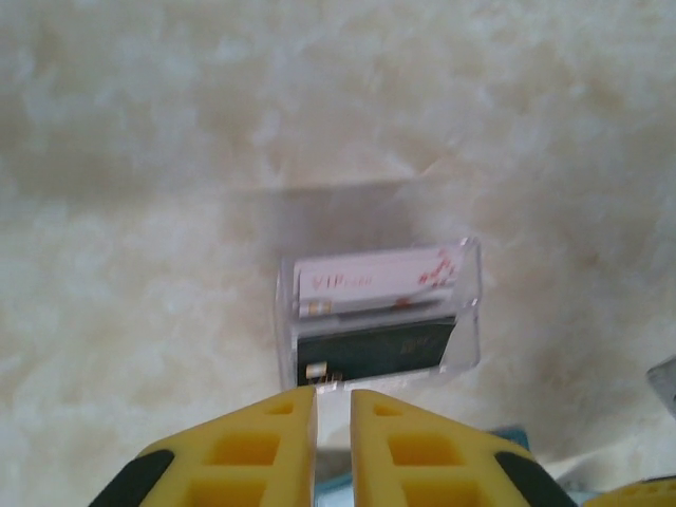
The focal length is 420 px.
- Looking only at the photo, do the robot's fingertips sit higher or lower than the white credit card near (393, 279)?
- Lower.
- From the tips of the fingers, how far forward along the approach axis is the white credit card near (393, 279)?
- 11.8 cm.
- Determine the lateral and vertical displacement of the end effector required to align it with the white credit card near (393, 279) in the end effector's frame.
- Right: 3.0 cm, then down: 3.2 cm.
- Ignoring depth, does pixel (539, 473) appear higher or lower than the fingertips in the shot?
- Lower.
